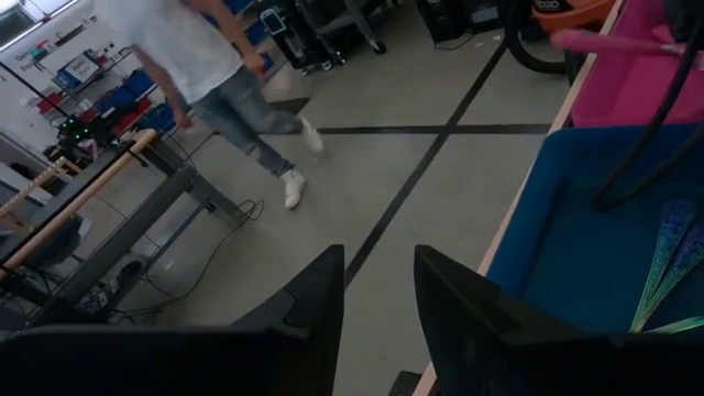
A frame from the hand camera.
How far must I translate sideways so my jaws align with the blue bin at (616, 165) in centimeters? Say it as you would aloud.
right: twenty-three centimetres
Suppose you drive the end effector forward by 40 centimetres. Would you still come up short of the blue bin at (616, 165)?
no
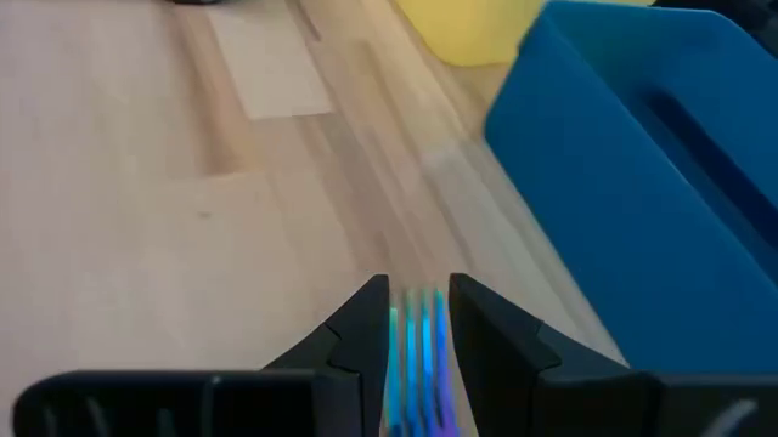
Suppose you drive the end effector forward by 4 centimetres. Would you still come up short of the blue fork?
no
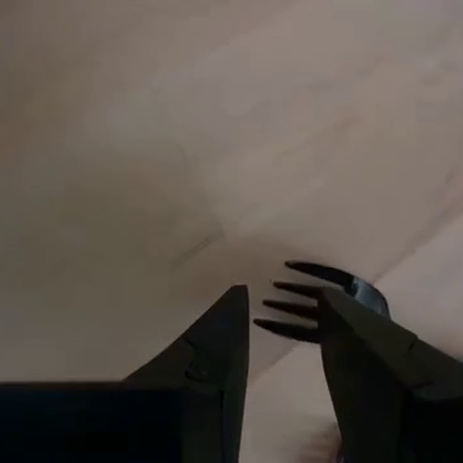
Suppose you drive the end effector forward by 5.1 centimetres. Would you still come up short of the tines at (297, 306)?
no
